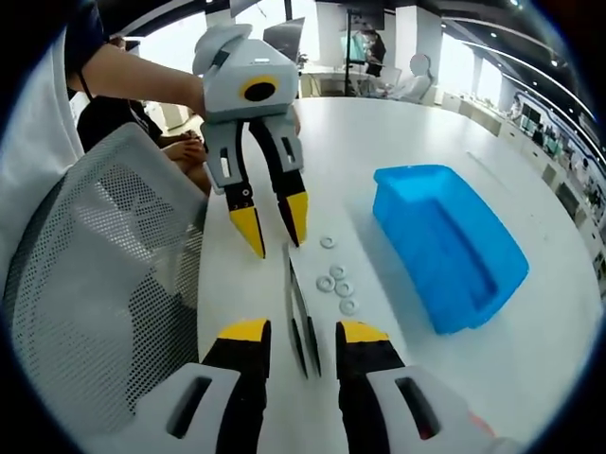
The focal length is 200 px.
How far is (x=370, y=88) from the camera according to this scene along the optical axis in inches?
69.61

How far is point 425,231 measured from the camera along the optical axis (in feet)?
0.429

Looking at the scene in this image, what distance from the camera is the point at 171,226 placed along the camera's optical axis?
0.194m

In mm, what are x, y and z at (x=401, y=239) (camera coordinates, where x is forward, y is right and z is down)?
(168, 87, 8)

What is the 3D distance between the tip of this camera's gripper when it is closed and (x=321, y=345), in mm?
25

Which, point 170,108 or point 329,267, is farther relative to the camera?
point 170,108

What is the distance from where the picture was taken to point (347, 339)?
84mm

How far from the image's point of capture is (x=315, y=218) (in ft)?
0.706

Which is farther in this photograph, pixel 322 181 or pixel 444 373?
pixel 322 181

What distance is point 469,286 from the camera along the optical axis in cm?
14.7

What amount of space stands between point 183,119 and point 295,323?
4213 millimetres

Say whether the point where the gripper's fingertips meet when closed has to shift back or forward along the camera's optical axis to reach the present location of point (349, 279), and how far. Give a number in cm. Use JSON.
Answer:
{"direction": "forward", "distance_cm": 4.1}

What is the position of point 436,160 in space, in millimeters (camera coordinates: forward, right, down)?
(309, 254, -138)

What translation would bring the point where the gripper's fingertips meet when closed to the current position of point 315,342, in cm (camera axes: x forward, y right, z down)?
(0.6, 0.3, 2.0)

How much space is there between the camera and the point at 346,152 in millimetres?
313

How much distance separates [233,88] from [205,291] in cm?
16.8

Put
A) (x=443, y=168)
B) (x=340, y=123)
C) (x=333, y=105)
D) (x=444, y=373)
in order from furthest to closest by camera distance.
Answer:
(x=333, y=105), (x=340, y=123), (x=443, y=168), (x=444, y=373)

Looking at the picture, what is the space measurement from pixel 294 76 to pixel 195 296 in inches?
8.51

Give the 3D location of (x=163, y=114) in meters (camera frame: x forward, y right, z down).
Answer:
(2.467, -2.566, -2.106)

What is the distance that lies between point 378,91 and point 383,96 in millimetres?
165

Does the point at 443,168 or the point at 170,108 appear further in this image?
the point at 170,108

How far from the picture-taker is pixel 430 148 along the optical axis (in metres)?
0.345

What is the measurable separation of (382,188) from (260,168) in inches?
7.30

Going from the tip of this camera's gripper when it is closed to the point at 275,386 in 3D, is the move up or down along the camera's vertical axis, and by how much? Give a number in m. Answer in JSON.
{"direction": "down", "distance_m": 0.049}

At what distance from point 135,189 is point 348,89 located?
2311 mm

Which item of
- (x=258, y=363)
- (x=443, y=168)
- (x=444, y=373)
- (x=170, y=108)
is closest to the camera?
(x=258, y=363)

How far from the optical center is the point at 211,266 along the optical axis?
0.178m
